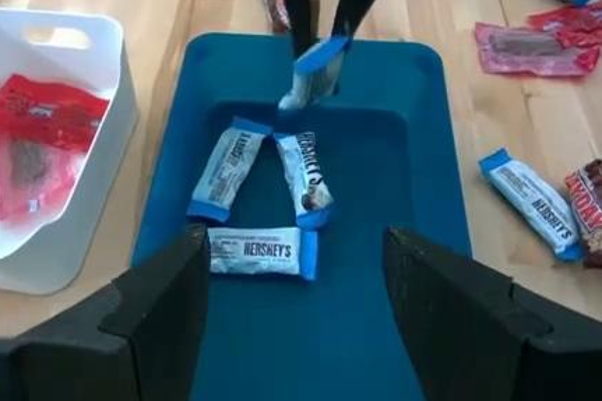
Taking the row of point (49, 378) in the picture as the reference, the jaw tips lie above it.
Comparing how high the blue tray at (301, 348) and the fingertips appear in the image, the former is lower.
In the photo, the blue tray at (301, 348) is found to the right of the gripper.
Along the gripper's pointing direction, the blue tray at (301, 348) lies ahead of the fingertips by 12.9cm.
